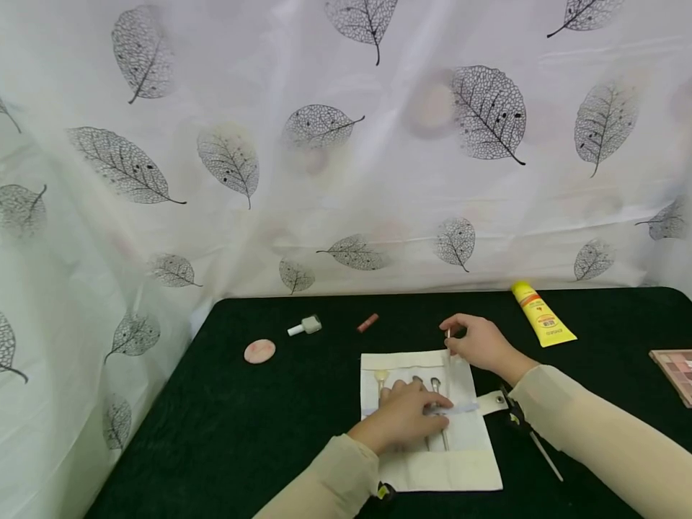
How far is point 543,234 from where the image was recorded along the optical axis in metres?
0.590

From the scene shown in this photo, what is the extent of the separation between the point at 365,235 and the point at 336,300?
0.705 ft

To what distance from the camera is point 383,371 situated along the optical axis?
1.970ft

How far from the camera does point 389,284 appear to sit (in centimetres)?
72.2

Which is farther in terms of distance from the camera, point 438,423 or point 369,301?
point 369,301

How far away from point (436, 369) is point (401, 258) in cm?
23.4

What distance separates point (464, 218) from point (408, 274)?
173mm

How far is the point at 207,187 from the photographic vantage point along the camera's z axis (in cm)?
61.1

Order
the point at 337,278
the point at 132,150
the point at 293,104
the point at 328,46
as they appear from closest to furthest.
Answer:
the point at 328,46 < the point at 293,104 < the point at 132,150 < the point at 337,278

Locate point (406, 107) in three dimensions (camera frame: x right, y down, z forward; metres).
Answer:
(0.087, -0.240, 0.482)

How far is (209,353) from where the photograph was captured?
0.707 metres

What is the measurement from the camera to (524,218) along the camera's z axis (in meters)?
0.572

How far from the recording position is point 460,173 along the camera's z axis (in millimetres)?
537

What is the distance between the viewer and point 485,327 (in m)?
0.509

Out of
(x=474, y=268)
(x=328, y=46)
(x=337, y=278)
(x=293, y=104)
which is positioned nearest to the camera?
(x=328, y=46)

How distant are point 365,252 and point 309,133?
0.861 feet

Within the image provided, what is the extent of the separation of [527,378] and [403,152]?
39.4 cm

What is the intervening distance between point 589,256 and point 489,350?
0.327 meters

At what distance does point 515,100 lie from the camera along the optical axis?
461 mm

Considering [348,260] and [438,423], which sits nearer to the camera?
[438,423]

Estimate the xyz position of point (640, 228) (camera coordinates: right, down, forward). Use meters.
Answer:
(0.534, -0.063, 0.590)

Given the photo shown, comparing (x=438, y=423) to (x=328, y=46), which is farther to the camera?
(x=438, y=423)

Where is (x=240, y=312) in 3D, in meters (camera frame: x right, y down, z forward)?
(-0.242, 0.134, 0.795)
